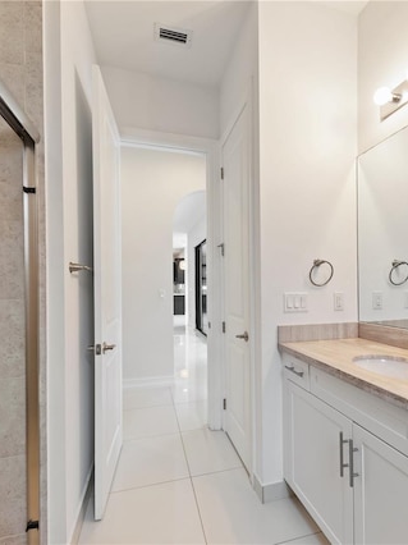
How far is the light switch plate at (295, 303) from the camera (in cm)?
169.9
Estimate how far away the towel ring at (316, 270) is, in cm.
174.8
